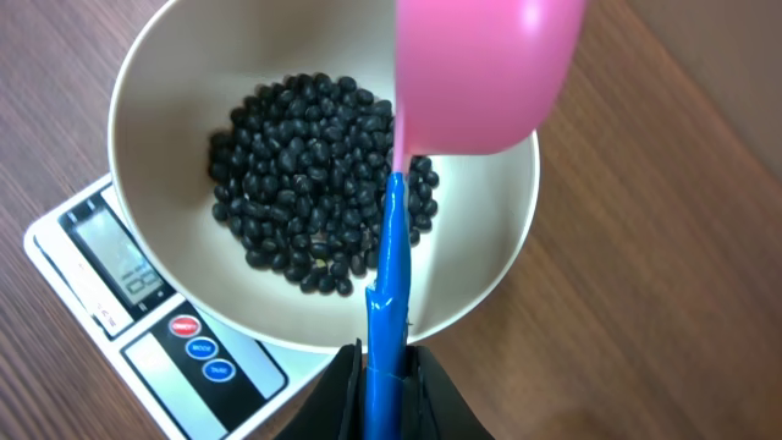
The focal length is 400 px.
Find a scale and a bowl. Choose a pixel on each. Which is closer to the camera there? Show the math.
Scale: pixel (210, 378), depth ≈ 20.0 cm
Bowl: pixel (215, 48), depth ≈ 17.6 cm
Comparison: 17.6 < 20.0
Closer to the camera: bowl
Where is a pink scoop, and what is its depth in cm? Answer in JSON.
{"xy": [484, 49], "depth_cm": 9.2}
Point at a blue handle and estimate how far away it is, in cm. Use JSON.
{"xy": [389, 292], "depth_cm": 8.1}
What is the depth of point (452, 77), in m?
0.096
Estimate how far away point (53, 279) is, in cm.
19.8
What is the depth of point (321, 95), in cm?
21.7
